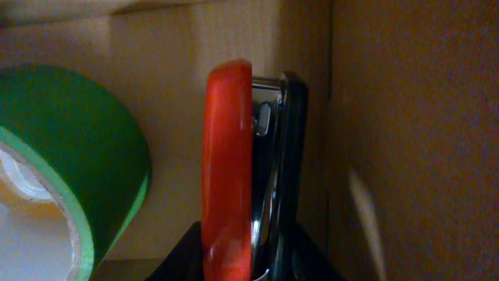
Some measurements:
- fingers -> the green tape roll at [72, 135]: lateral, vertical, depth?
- Approximately 2.2 inches left, 1.5 inches up and 0.1 inches forward.
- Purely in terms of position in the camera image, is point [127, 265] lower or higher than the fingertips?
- In the camera image, point [127, 265] appears lower than the fingertips.
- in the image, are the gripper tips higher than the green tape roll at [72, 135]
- No.
